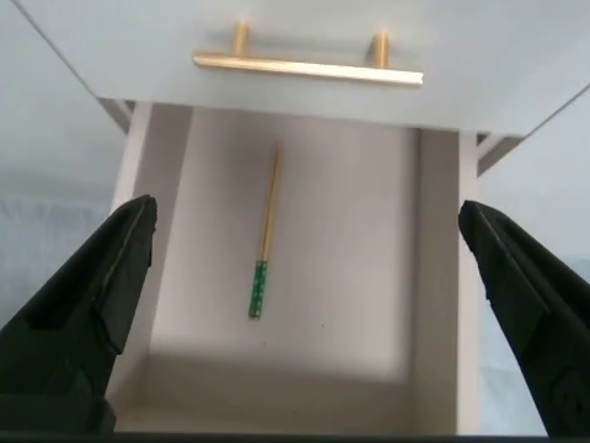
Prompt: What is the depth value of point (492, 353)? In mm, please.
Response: 791 millimetres

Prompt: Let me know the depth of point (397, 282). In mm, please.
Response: 481 millimetres

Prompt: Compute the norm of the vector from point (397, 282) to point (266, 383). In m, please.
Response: 0.195 metres

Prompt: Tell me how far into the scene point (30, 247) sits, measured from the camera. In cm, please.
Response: 87.6 centimetres

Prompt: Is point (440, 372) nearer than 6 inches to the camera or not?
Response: no

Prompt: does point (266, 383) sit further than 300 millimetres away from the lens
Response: yes

